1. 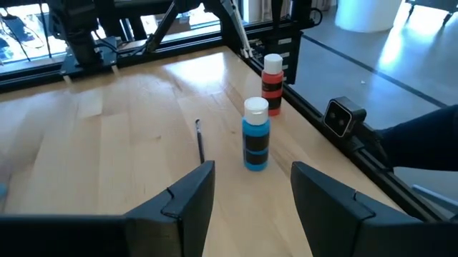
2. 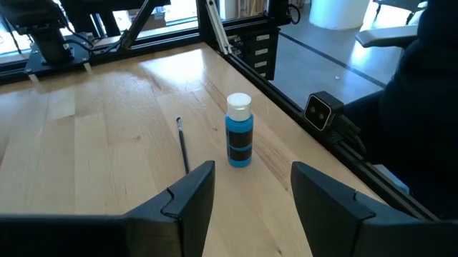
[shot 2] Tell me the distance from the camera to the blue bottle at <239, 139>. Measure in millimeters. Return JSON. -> {"estimate_mm": 278}
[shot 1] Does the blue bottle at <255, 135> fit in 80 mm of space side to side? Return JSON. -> {"estimate": true}
